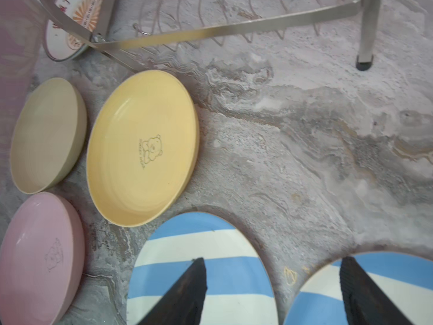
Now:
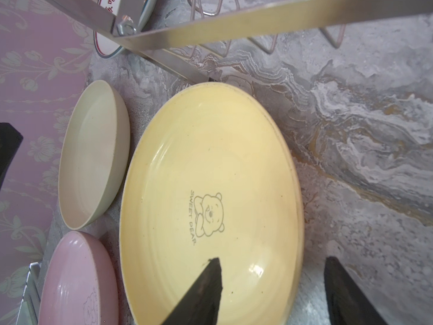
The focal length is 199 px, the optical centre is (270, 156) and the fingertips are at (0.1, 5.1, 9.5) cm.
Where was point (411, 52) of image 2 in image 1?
[242, 54]
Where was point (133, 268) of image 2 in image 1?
[99, 193]
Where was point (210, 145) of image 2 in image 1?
[151, 108]
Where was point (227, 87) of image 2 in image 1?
[161, 72]
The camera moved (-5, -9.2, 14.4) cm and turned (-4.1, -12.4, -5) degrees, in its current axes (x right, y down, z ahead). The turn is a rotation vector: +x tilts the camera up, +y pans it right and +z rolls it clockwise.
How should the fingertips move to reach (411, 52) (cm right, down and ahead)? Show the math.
In image 1: (242, 54)
Lens distortion: small
Corrected for the turn = (242, 54) rotated by (4.1, 12.4, 5) degrees = (295, 35)
Disparity in x = 295 − 411 = -116 px
Pixels from centre = 295 − 270 = 25 px
Depth = (focal length × move right − pixels from centre × move ahead) / disparity = (199 × (-5) − 25 × 14.4) / (-116) = (-995 − 360) / (-116) = -1355 / (-116) = 11.7 cm
Right of the camera ≈ 8.3 cm
Down from the camera ≈ -5.7 cm
Offset = (right, down, depth) − fingertips = (8.3, -5.7, 11.7) − (0.1, 5.1, 9.5) = (8.2, -10.8, 2.2) cm
Would the fingertips close on that exact spot? no
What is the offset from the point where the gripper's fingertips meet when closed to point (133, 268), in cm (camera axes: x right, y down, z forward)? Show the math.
In image 1: (99, 193)
Lens distortion: small
Corrected for the turn = (99, 193) rotated by (4.1, 12.4, 5) degrees = (162, 163)
Disparity in y = 163 − 268 = -105 px
Pixels from centre = 163 − 156 = 7 px
Depth = (focal length × move down − pixels from centre × move ahead) / disparity = (199 × (-9.2) − 7 × 14.4) / (-105) = (-1830.8 − 100.8) / (-105) = -1931.6 / (-105) = 18.4 cm
Right of the camera ≈ -12.8 cm
Down from the camera ≈ 9.7 cm
Offset = (right, down, depth) − fingertips = (-12.8, 9.7, 18.4) − (0.1, 5.1, 9.5) = (-12.9, 4.6, 8.9) cm
Would the fingertips close on that exact spot? no
